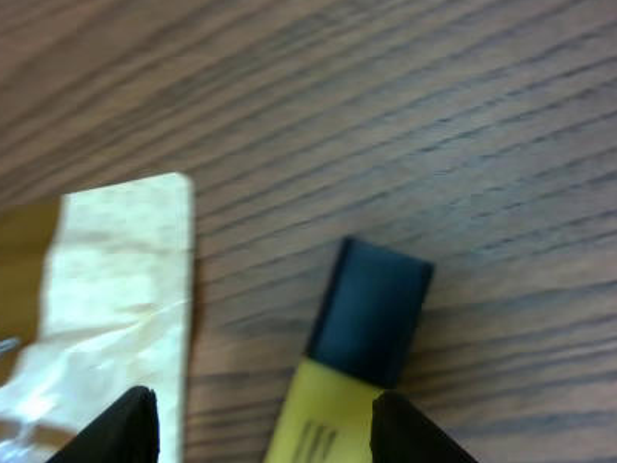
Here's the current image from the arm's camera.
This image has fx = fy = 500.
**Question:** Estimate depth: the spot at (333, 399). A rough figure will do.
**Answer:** 12cm.

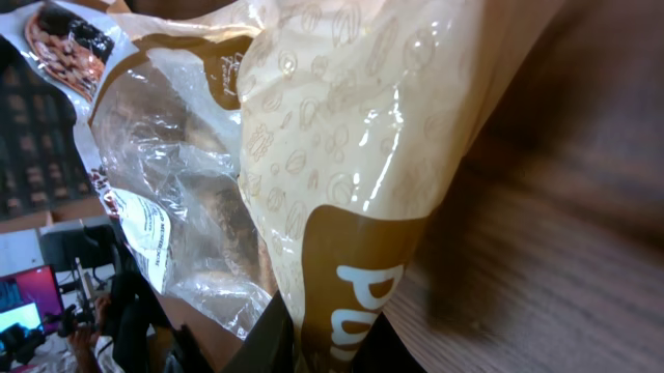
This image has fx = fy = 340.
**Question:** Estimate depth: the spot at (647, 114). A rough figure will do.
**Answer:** 8cm.

